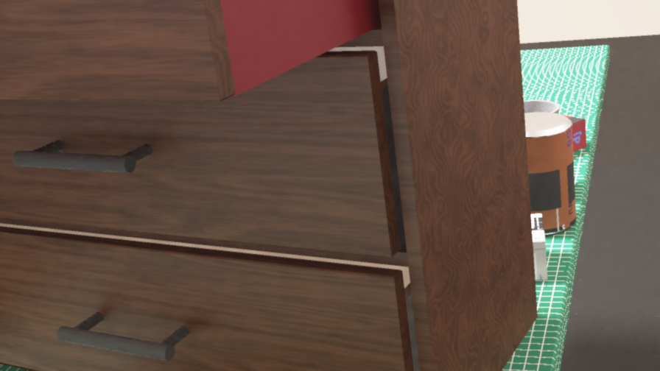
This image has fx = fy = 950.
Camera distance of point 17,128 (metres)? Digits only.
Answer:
0.695
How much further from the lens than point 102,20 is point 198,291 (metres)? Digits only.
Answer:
0.232
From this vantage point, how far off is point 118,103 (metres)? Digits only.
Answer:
0.637
